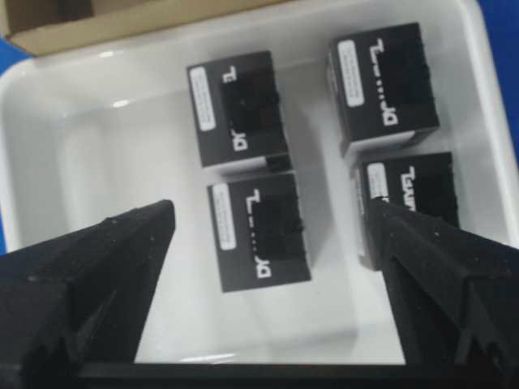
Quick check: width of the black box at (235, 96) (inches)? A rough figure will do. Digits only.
2
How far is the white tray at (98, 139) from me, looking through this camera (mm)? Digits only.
344
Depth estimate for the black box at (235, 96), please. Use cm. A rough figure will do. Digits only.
28
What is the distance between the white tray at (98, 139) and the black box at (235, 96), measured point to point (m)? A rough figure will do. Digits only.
0.11
